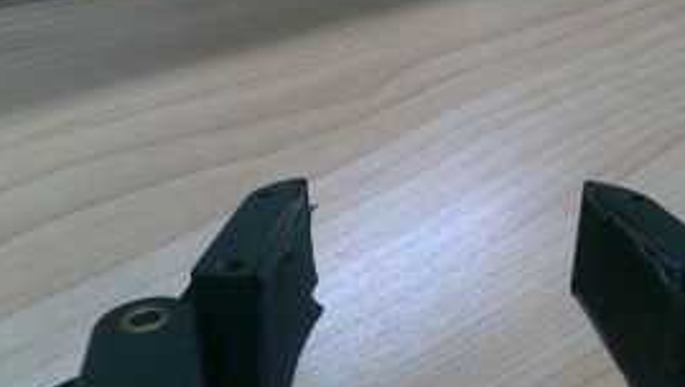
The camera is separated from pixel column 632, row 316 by 0.083 meters.
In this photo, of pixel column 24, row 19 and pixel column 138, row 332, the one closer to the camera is pixel column 138, row 332.
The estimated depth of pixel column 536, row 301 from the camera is 0.156 meters.
